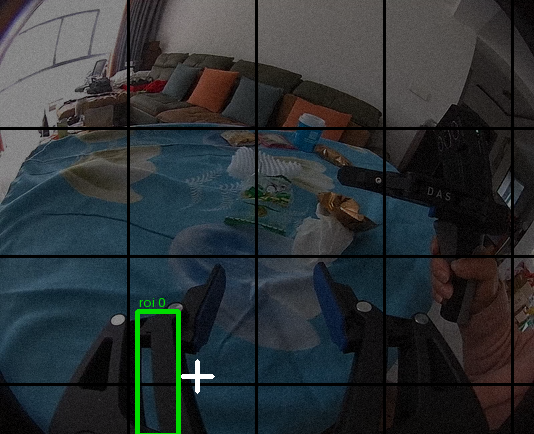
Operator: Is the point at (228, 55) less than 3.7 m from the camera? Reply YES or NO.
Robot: YES
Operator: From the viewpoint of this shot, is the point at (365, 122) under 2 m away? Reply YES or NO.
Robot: YES
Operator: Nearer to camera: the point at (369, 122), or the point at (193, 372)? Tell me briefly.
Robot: The point at (193, 372) is nearer the lens.
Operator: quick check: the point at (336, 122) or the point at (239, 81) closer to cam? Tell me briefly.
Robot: Pretty sure it's the point at (336, 122).
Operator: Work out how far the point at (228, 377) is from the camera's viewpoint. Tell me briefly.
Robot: 0.10 m.
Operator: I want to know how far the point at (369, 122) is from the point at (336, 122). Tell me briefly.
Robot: Roughly 0.32 m.
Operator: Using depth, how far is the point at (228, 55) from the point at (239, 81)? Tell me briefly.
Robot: Approximately 0.66 m.
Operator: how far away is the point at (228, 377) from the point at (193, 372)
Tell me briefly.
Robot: 0.02 m
